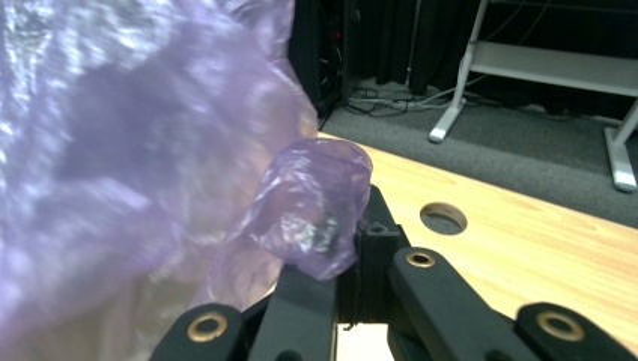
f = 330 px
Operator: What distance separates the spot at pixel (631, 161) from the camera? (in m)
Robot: That's 1.44 m.
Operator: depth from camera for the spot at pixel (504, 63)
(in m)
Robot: It's roughly 1.62 m from the lens.
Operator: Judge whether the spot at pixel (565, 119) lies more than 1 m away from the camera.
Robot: yes
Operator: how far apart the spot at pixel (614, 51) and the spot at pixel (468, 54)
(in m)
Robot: They're about 0.63 m apart.
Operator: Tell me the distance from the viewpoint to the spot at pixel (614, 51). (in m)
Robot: Roughly 1.50 m from the viewpoint.
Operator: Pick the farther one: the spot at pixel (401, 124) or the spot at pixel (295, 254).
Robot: Farther: the spot at pixel (401, 124)
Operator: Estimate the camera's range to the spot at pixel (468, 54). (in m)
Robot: About 1.63 m from the camera.
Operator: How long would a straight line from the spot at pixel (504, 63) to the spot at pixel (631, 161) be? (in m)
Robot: Close to 0.70 m.
